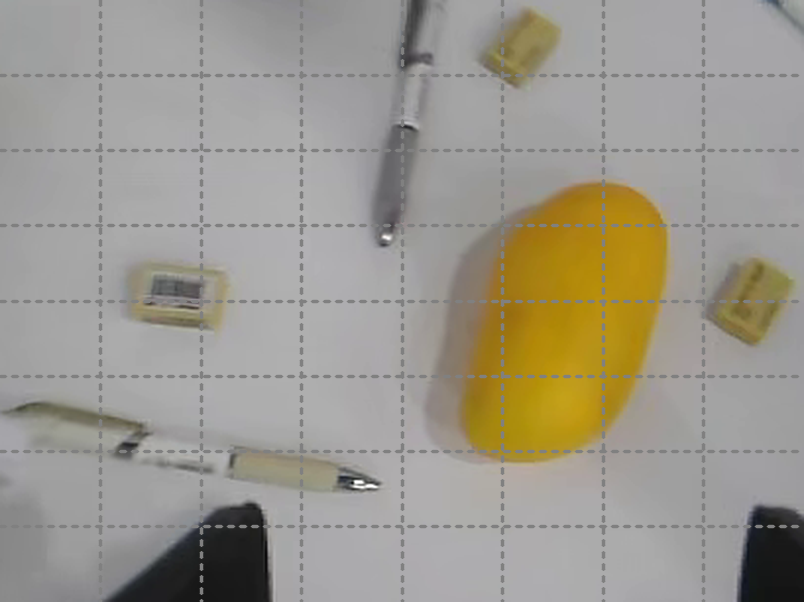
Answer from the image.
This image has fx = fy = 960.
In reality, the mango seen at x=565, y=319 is 0.063 metres wide.
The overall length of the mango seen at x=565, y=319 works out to 0.112 metres.
